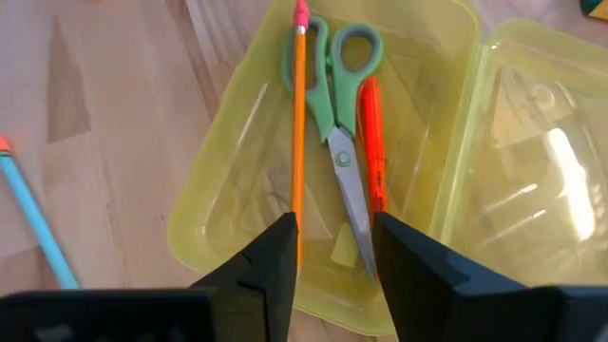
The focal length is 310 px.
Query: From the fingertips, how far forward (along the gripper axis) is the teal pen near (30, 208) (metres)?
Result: 0.08 metres from the fingertips.
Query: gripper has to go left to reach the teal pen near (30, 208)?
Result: yes
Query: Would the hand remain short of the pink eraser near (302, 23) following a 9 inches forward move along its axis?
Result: no
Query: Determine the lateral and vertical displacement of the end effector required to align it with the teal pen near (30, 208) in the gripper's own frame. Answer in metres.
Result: It's 0.19 metres left and 0.04 metres down in the gripper's frame.
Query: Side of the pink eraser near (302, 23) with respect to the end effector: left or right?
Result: Hmm, left.
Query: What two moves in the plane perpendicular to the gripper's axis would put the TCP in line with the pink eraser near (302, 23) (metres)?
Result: Shift 0.02 metres left and 0.08 metres up.
